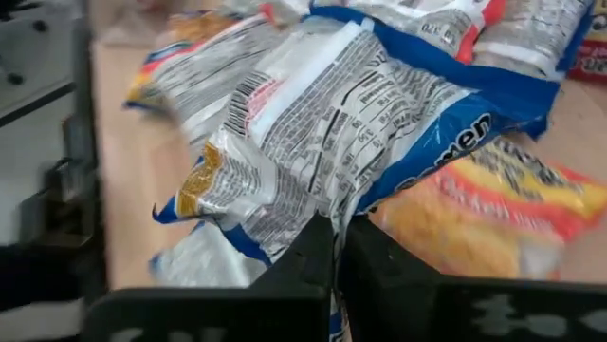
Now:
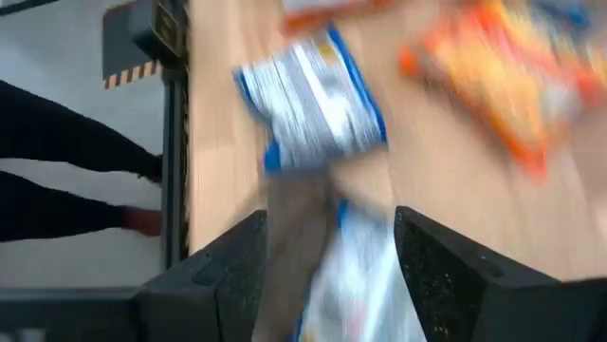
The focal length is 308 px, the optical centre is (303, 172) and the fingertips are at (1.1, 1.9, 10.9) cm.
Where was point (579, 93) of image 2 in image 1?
[561, 241]
